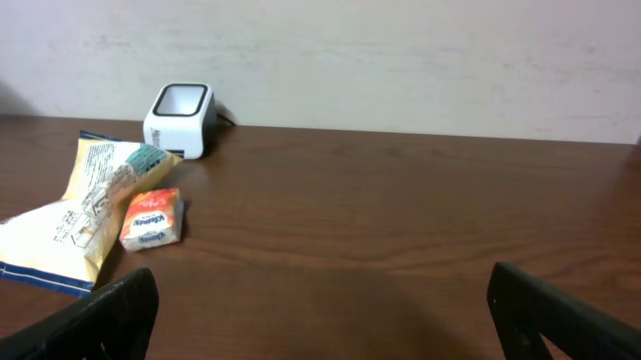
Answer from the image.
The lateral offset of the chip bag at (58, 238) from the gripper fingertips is 0.227 m left.
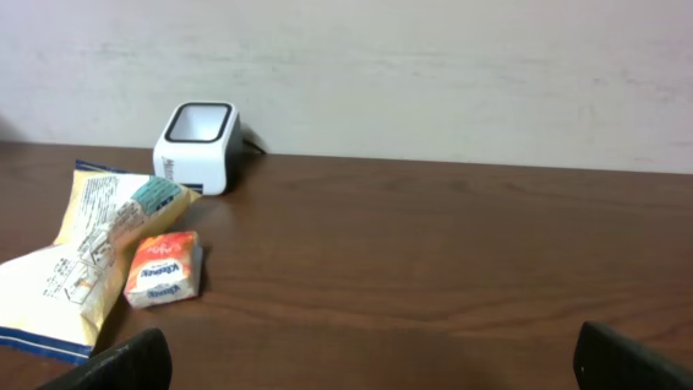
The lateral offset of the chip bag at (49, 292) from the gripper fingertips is 0.227 m left.
